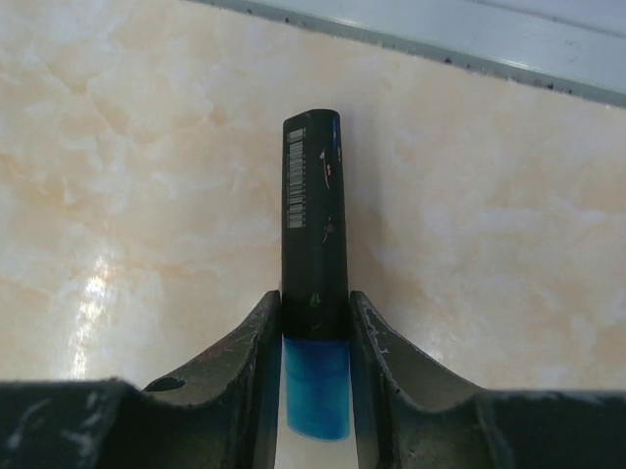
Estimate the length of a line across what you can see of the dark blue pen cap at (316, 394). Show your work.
True size: about 3.1 cm
Edges: (316, 341), (317, 438)
Apparent size = sqrt((317 - 316)^2 + (438 - 341)^2) = 97 px
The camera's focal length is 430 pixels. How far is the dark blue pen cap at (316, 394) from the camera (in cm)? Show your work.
Depth = focal length * true size / apparent size = 430 * 3.1 / 97 = 13.7 cm
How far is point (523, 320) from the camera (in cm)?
14.9
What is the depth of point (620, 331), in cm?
14.7
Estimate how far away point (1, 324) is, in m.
0.16
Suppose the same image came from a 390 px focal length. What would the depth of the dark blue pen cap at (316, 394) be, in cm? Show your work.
Depth = focal length * true size / apparent size = 390 * 3.1 / 97 = 12.5 cm
